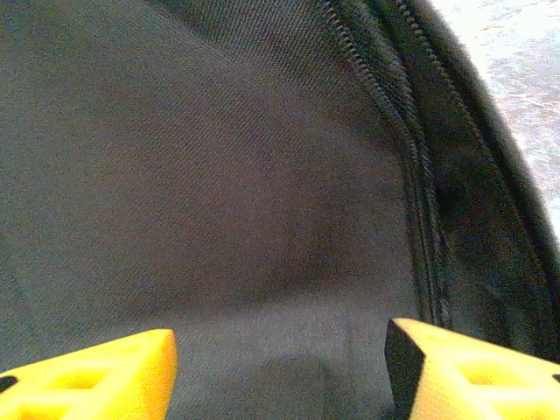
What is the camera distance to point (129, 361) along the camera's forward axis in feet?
0.234

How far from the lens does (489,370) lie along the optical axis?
7.0 cm

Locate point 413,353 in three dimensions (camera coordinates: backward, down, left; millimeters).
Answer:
(-76, 32, -31)

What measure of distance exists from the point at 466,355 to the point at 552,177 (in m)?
0.154

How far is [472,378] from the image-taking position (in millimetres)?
71

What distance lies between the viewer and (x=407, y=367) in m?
0.080

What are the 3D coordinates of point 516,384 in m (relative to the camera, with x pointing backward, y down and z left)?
(-0.061, 0.031, -0.043)

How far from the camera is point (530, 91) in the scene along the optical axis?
0.174 meters

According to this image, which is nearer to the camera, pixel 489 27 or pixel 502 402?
pixel 502 402

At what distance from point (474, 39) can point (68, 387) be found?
8.57 inches

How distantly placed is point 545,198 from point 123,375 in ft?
0.670

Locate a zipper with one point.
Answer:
[411,175]

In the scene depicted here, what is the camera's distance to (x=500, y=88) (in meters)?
0.175

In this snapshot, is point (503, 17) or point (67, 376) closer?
point (67, 376)

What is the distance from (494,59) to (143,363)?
20.5 cm

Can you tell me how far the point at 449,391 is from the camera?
6.1 centimetres

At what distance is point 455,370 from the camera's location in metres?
0.065
